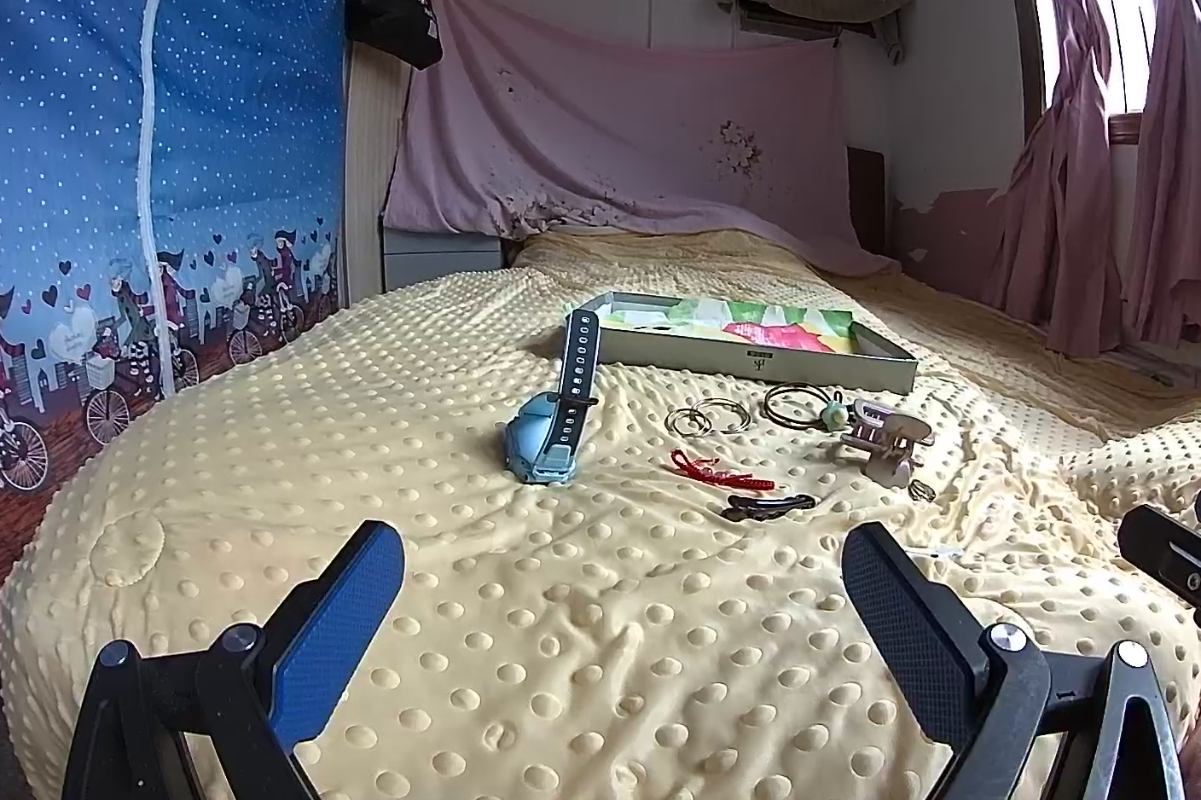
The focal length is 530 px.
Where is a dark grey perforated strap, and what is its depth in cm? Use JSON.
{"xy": [582, 326], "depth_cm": 29.1}
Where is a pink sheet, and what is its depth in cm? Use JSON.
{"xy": [535, 125], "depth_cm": 171.4}
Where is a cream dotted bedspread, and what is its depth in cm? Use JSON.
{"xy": [606, 684], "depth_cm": 16.8}
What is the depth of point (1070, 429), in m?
0.528
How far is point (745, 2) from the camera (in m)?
1.693
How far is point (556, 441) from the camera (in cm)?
29.4
